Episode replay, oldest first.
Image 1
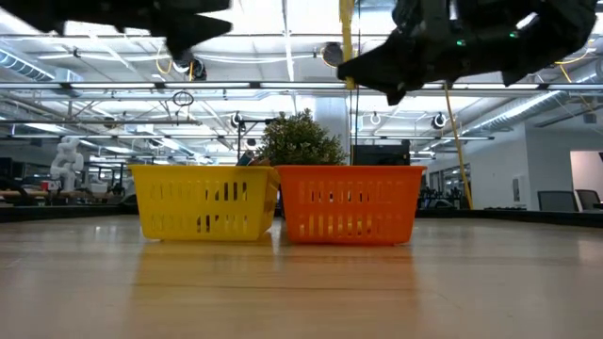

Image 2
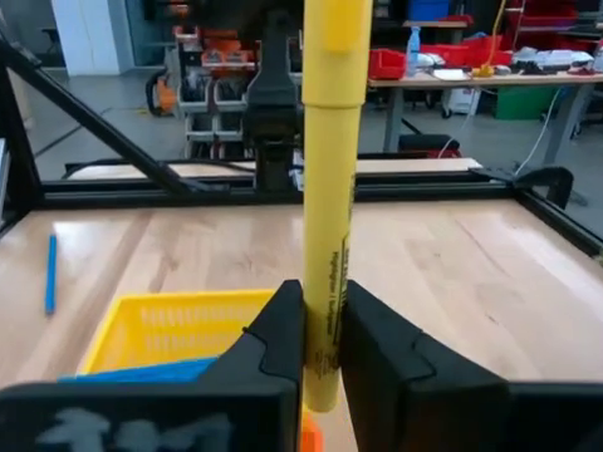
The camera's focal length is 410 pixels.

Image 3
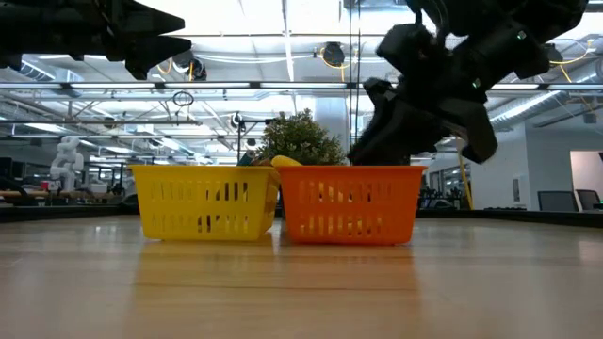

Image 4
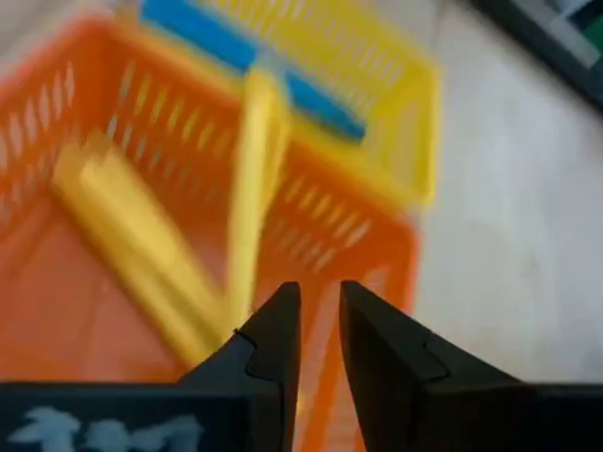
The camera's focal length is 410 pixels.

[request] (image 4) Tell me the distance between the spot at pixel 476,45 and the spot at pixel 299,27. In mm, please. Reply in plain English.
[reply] Roughly 282mm in a straight line.
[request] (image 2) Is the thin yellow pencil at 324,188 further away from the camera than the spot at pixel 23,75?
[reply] no
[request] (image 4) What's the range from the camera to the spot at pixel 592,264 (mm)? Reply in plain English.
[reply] The depth is 369mm.
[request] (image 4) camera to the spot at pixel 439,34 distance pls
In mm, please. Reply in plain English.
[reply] Maybe 399mm.
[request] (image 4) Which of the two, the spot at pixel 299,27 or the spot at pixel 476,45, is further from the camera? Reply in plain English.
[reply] The spot at pixel 476,45 lies farther out.
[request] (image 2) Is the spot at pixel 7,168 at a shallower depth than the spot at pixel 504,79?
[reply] yes
